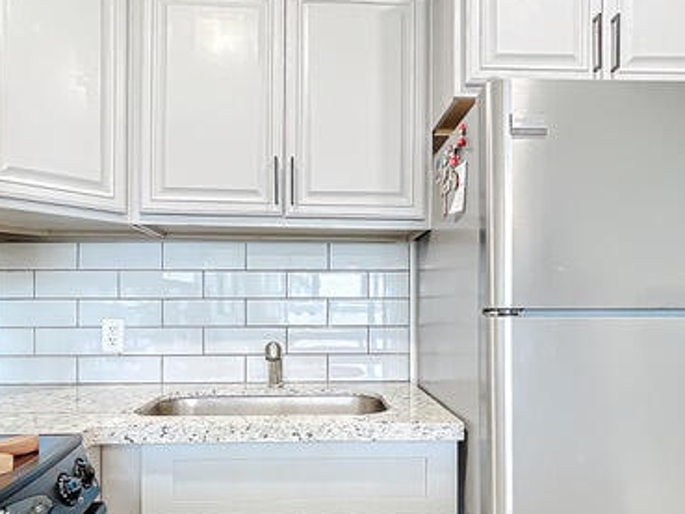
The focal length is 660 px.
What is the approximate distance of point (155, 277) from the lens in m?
2.25

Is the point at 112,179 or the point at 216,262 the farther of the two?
the point at 216,262

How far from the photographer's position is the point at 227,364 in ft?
7.35

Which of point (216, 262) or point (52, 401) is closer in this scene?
point (52, 401)

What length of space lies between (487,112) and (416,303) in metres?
0.99

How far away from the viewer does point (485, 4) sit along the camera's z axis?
1.72m

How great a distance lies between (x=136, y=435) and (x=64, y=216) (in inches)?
25.8

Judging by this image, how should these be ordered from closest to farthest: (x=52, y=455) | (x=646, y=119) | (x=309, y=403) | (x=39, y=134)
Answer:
(x=52, y=455), (x=646, y=119), (x=39, y=134), (x=309, y=403)

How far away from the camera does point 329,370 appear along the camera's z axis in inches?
88.9

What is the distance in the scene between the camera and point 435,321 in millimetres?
1917

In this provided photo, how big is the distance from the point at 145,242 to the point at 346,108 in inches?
32.1

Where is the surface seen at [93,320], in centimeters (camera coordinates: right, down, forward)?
(-84, 22, 222)

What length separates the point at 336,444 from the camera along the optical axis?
152cm

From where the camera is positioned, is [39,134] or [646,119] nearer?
[646,119]

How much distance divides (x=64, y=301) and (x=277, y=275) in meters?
0.72

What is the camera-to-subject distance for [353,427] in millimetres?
1483

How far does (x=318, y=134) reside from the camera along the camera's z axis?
2.00m

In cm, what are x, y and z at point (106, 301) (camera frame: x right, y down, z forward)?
(-80, 15, 224)

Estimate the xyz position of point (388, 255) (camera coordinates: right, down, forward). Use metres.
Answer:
(0.16, 0.00, 2.30)

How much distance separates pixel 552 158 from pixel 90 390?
5.02 ft

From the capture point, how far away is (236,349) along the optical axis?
225cm

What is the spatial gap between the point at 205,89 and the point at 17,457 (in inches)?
46.9

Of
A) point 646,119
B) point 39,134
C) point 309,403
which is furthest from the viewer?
point 309,403
